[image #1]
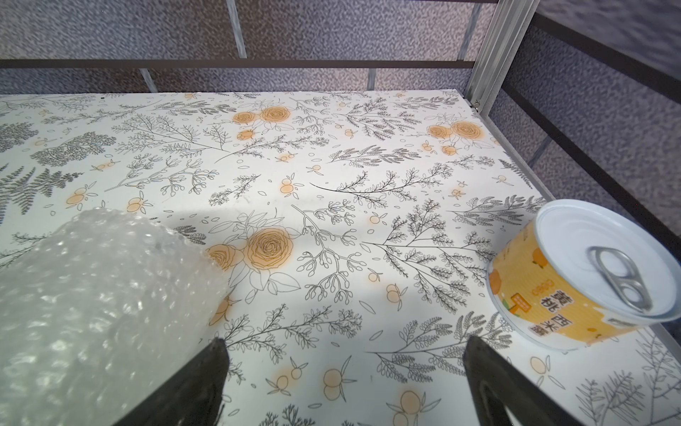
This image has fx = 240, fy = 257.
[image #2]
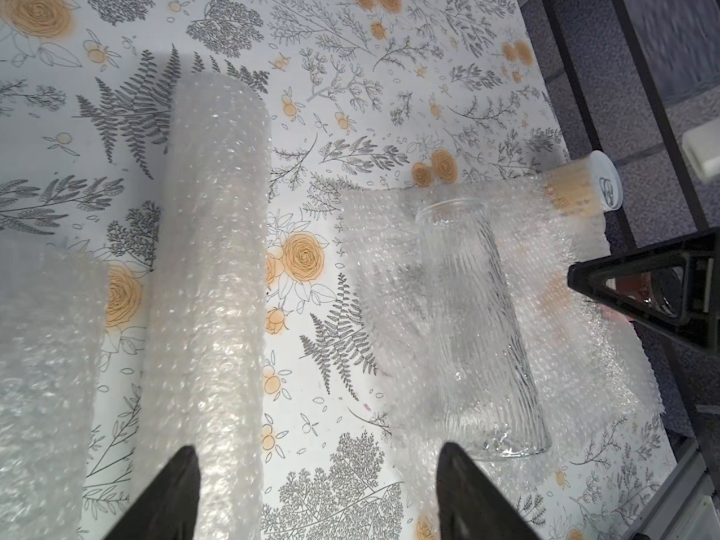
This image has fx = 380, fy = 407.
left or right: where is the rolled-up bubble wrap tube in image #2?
Left
